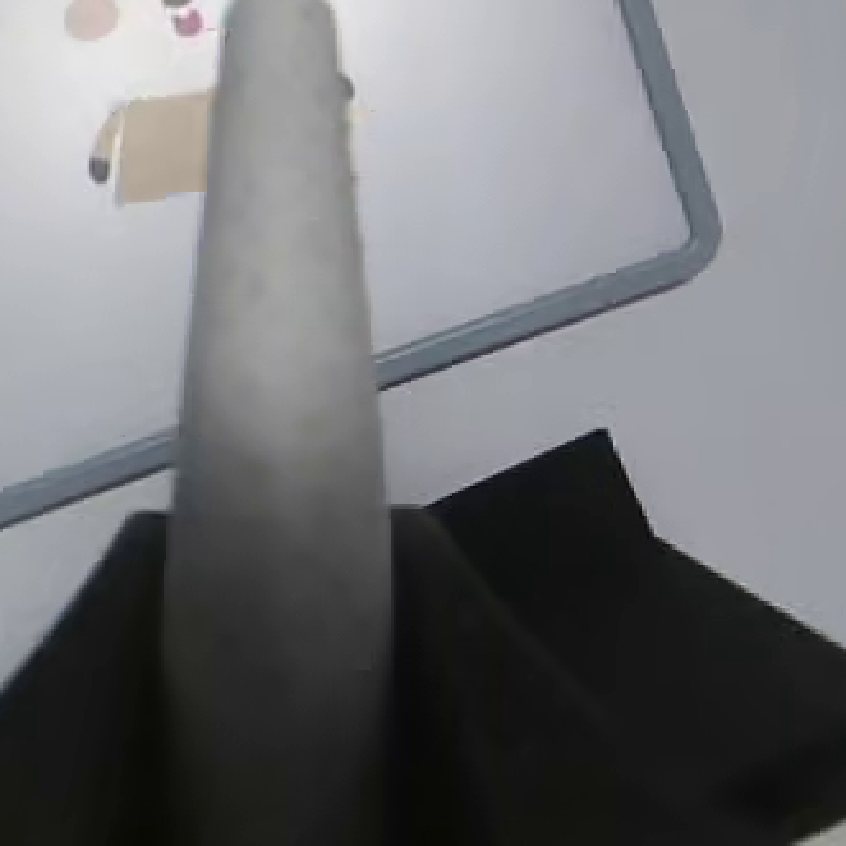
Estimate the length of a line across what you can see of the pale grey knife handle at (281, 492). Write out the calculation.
Real size ≈ 1.7 cm
Opposite edges: (177, 492), (384, 492)
Size in pixels = 384 − 177 = 207 px
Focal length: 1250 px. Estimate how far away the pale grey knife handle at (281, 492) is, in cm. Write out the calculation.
Depth = focal length × real size / size in pixels = 1250 × 1.7 / 207 = 10.3 cm
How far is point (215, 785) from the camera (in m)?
0.09
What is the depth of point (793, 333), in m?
0.31
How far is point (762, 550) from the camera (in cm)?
31.8
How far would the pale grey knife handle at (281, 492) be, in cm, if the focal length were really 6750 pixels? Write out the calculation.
Depth = focal length × real size / size in pixels = 6750 × 1.7 / 207 = 55.4 cm
